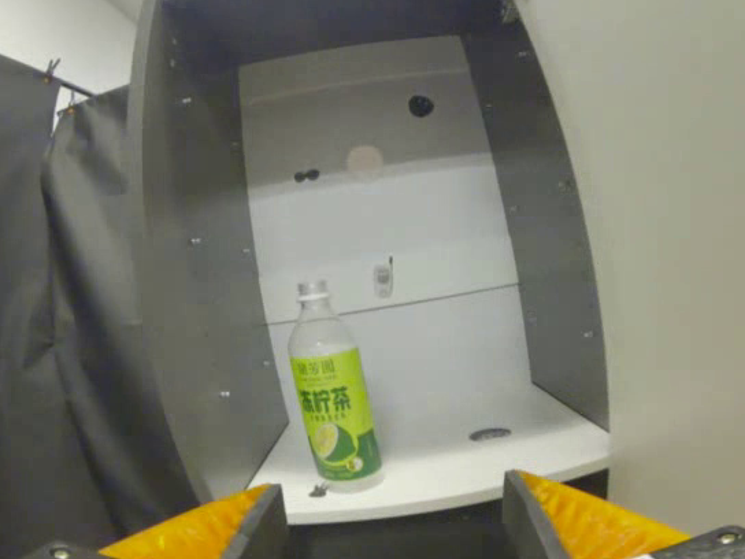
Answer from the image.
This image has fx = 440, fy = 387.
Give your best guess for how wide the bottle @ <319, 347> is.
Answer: A gripper closing on the bottle @ <319, 347> needs an opening of about 59 mm.
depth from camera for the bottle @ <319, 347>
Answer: The bottle @ <319, 347> lies at roughly 361 mm from the camera.
